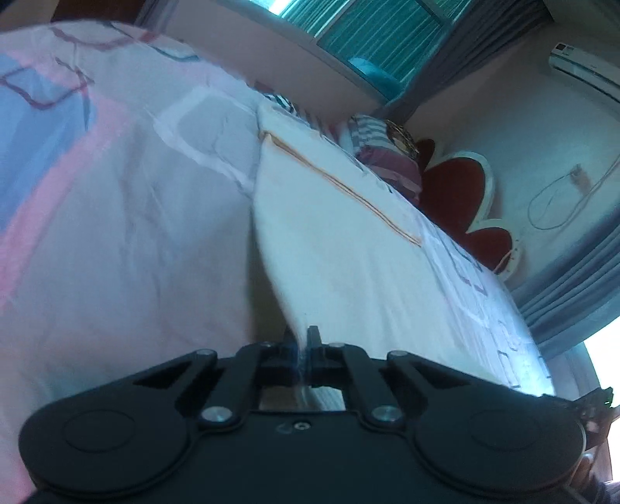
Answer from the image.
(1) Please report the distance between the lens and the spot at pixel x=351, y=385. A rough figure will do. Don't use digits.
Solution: eight centimetres
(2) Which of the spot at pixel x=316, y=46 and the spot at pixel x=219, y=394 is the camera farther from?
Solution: the spot at pixel x=316, y=46
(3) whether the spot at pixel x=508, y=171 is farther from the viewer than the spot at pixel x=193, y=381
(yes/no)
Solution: yes
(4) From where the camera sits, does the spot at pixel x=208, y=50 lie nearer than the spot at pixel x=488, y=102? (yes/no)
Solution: yes
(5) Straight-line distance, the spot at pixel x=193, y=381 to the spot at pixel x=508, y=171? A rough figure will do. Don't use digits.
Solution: two hundred one centimetres
